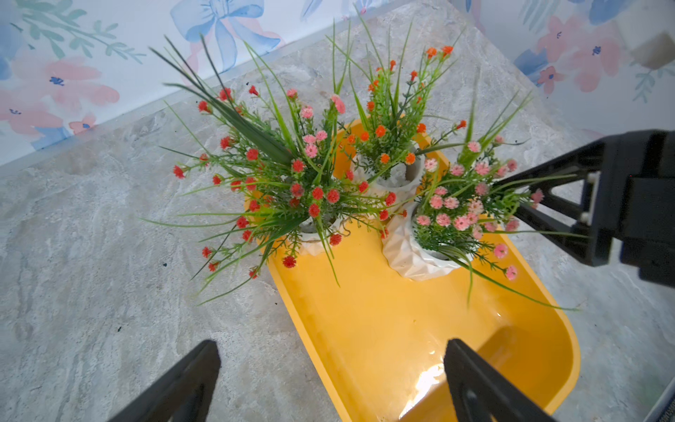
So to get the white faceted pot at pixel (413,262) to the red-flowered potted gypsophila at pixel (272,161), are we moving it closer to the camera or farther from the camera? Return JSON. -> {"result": "closer"}
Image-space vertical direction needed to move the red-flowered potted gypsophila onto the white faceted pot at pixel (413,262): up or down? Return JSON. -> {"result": "down"}
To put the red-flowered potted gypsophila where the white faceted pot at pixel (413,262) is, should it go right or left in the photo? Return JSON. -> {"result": "right"}
